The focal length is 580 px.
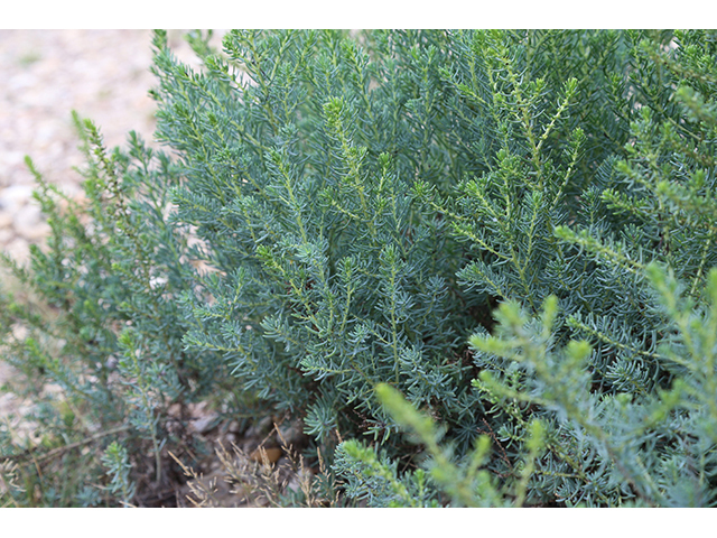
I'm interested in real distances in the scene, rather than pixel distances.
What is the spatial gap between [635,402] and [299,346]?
0.95 m

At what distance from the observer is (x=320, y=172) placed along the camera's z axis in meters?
1.87

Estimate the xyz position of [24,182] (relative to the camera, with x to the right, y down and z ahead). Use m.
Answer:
(-2.54, -0.66, 4.38)

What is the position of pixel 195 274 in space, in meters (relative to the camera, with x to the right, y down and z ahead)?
(-0.58, 0.02, 2.03)

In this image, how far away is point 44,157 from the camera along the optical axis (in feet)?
15.1

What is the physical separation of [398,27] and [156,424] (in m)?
1.68

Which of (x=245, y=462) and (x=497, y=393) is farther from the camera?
(x=245, y=462)

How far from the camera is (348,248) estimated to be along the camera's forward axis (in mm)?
1832

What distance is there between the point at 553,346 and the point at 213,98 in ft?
4.14

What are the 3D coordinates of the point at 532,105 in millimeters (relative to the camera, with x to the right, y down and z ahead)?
(442, -414, 1461)

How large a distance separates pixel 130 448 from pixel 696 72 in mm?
2240

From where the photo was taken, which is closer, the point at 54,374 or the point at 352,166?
the point at 352,166

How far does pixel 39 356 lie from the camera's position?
6.94 feet

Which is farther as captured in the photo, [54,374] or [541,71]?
[54,374]

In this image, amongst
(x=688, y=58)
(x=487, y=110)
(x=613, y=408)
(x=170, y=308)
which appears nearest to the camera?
(x=613, y=408)

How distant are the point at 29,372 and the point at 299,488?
125 cm

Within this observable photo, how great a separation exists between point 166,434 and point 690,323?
1.91m

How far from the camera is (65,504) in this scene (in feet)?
7.16

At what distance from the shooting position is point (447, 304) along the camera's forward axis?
1.89 meters

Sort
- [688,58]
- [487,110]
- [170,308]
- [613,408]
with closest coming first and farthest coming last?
[613,408] < [688,58] < [487,110] < [170,308]

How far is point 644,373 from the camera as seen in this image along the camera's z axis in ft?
4.64

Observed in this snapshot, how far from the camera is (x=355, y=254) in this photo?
1748 millimetres

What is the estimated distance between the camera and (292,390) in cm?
198
